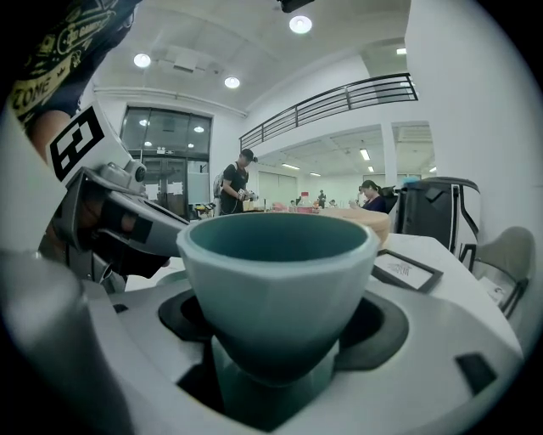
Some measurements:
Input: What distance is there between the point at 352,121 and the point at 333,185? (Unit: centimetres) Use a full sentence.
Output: The distance separating the point at 352,121 and the point at 333,185 is roughly 429 cm.
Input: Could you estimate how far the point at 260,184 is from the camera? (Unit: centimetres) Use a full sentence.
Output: In this image, the depth of the point at 260,184 is roughly 626 cm.
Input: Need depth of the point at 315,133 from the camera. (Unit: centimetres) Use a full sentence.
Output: The photo places the point at 315,133 at a depth of 280 cm.
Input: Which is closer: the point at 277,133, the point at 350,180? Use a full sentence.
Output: Out of the point at 277,133 and the point at 350,180, closest to the camera is the point at 277,133.
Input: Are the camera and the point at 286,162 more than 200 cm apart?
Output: yes
